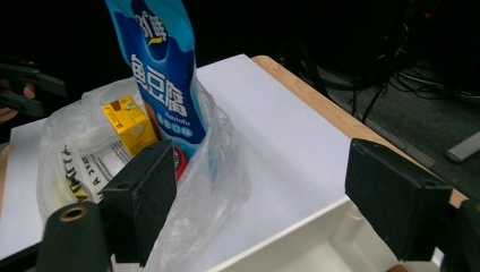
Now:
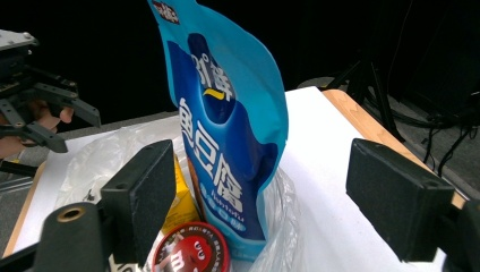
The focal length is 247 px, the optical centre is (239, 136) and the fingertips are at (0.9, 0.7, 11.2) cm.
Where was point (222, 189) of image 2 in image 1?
[171, 104]
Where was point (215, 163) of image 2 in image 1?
[164, 90]
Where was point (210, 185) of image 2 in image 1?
[163, 109]
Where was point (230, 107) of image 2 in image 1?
[166, 43]
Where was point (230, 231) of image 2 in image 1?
[184, 143]
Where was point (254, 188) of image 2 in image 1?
[188, 87]
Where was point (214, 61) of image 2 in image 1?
[151, 12]
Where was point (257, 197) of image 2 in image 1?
[192, 94]
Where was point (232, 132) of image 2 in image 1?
[170, 59]
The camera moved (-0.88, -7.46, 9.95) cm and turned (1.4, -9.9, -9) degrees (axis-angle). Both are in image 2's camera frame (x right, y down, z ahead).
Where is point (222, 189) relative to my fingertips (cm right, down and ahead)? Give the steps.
In image 1: (171, 104)
Lens distortion: small
With the camera's turn undone = (171, 104) rotated by (-1.4, 9.9, 9) degrees = (220, 104)
Parallax in y = 104 - 189 = -85 px
Pixels from centre = 104 - 136 = -32 px
Depth = (focal length * move down - pixels from centre * move ahead) / parallax = (247 * (-7.46) - (-32) * 9.95) / (-85) = (-1842.62 - (-318.4)) / (-85) = -1524.22 / (-85) = 17.9 cm
Right of the camera = (x - centre x) * depth / focal length = (222 - 239) * 17.9 / 247 = -1.2 cm
Down from the camera = (y - centre y) * depth / focal length = (189 - 136) * 17.9 / 247 = 3.8 cm
Offset = (right, down, depth) - fingertips = (-1.2, 3.8, 17.9) - (0.9, 0.7, 11.2) = (-2.1, 3.1, 6.7) cm
Is that point where the fingertips would close? no
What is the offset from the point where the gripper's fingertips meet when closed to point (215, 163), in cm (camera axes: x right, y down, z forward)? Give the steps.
In image 1: (164, 90)
Lens distortion: small
With the camera's turn undone = (164, 90) rotated by (-1.4, 9.9, 9) degrees = (216, 90)
Parallax in y = 90 - 163 = -73 px
Pixels from centre = 90 - 136 = -46 px
Depth = (focal length * move down - pixels from centre * move ahead) / parallax = (247 * (-7.46) - (-46) * 9.95) / (-73) = (-1842.62 - (-457.7)) / (-73) = -1384.92 / (-73) = 19.0 cm
Right of the camera = (x - centre x) * depth / focal length = (215 - 239) * 19.0 / 247 = -1.8 cm
Down from the camera = (y - centre y) * depth / focal length = (163 - 136) * 19.0 / 247 = 2.1 cm
Offset = (right, down, depth) - fingertips = (-1.8, 2.1, 19.0) - (0.9, 0.7, 11.2) = (-2.7, 1.4, 7.8) cm
Is that point where the fingertips would close? no
